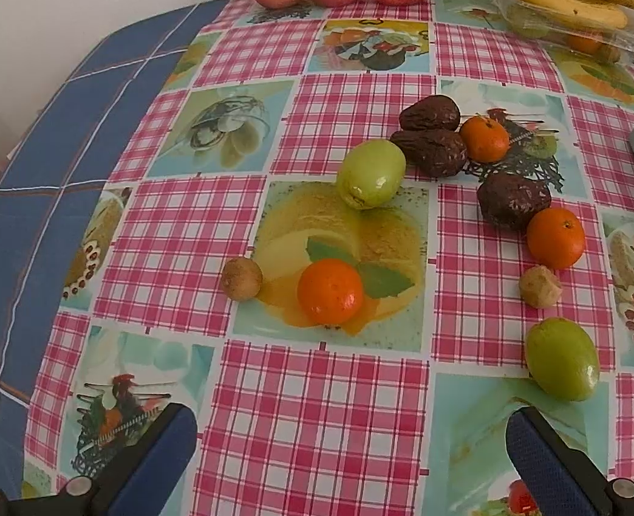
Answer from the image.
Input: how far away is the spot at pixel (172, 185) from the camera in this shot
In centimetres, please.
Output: Estimated at 29.1 cm.
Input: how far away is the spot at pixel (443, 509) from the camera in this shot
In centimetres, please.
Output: Estimated at 15.1 cm.
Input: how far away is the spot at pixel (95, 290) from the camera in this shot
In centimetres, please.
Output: Estimated at 25.9 cm.
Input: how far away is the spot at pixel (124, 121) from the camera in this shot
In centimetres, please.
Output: Estimated at 35.9 cm.
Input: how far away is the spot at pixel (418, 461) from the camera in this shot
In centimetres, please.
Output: Estimated at 16.7 cm.
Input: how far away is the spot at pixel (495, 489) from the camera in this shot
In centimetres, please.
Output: Estimated at 15.0 cm.
